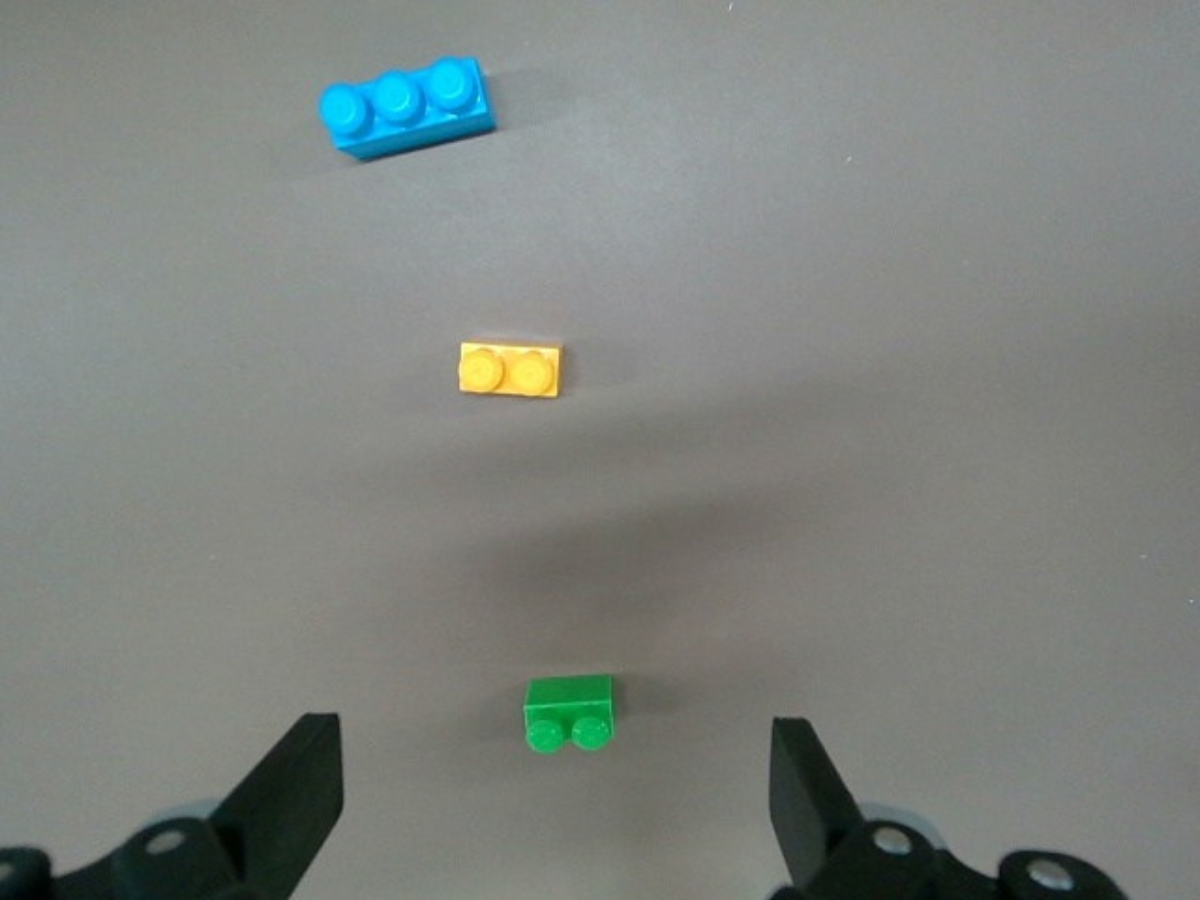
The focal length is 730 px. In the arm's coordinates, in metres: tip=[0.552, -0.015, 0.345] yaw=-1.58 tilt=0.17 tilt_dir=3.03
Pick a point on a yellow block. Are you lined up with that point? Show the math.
Yellow block: at (522, 370)
Where the gripper would land: (598, 418)
Gap right in the image ≈ -0.045 m
Gap up in the image ≈ 0.040 m
Image right, in the arm's axes = (cos(yaw), sin(yaw)) = (cos(-1.58), sin(-1.58)) = (-0.009, -1.000)
Image up, in the arm's axes = (-sin(yaw), cos(yaw)) = (1.000, -0.009)
Move = gap right × image right + gap up × image up = -0.045 × (-0.009, -1.000) + 0.040 × (1.000, -0.009) = (0.040, 0.045) m
Goal = tip + move = (0.552, -0.015) + (0.040, 0.045) = (0.592, 0.030) m
Length of the move = √(0.040² + 0.045²) = 0.060 m
Lined up (within 0.02 m)? 0.060 ≥ 0.02, so no
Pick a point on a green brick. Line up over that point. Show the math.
Green brick: at (565, 707)
Where the gripper would land: (598, 418)
Gap right in the image ≈ -0.027 m
Gap up in the image ≈ -0.201 m
Image right, in the arm's axes = (cos(yaw), sin(yaw)) = (cos(-1.58), sin(-1.58)) = (-0.009, -1.000)
Image up, in the arm's axes = (-sin(yaw), cos(yaw)) = (1.000, -0.009)
Move = gap right × image right + gap up × image up = -0.027 × (-0.009, -1.000) + (-0.201) × (1.000, -0.009) = (-0.201, 0.029) m
Goal = tip + move = (0.552, -0.015) + (-0.201, 0.029) = (0.351, 0.014) m
Length of the move = √((-0.201)² + 0.029²) = 0.203 m
Lined up to begin with (within 0.02 m)? 0.203 ≥ 0.02, so no
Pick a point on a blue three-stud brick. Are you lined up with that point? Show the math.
Blue three-stud brick: at (405, 111)
Where the gripper would land: (598, 418)
Gap right in the image ≈ -0.104 m
Gap up in the image ≈ 0.190 m
Image right, in the arm's axes = (cos(yaw), sin(yaw)) = (cos(-1.58), sin(-1.58)) = (-0.009, -1.000)
Image up, in the arm's axes = (-sin(yaw), cos(yaw)) = (1.000, -0.009)
Move = gap right × image right + gap up × image up = -0.104 × (-0.009, -1.000) + 0.190 × (1.000, -0.009) = (0.191, 0.102) m
Goal = tip + move = (0.552, -0.015) + (0.191, 0.102) = (0.743, 0.087) m
Length of the move = √(0.191² + 0.102²) = 0.217 m
Lined up (within 0.02 m)? 0.217 ≥ 0.02, so no
